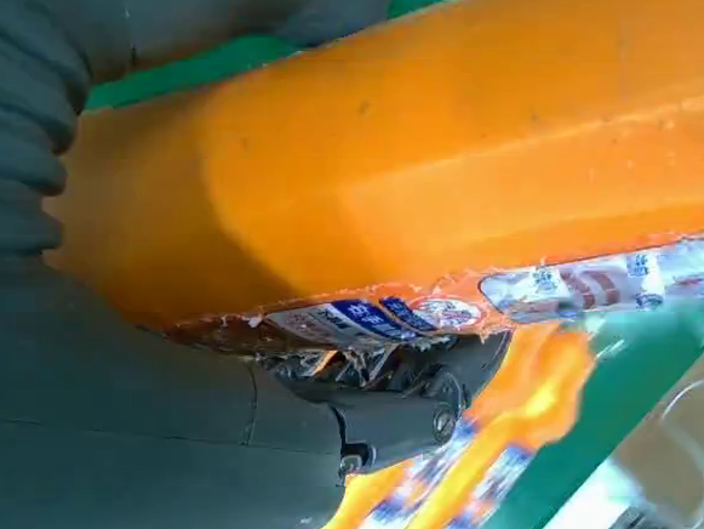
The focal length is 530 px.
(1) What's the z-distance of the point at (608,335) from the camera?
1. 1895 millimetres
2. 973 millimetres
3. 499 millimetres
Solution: 3. 499 millimetres
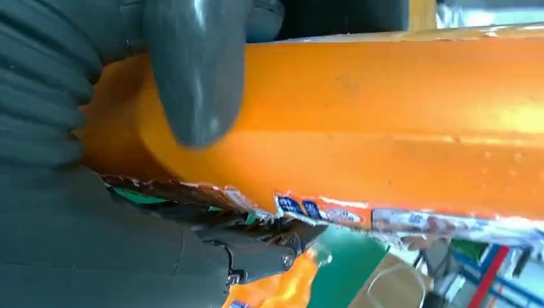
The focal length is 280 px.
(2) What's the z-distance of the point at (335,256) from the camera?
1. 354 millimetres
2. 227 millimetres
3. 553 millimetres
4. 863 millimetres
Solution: 3. 553 millimetres
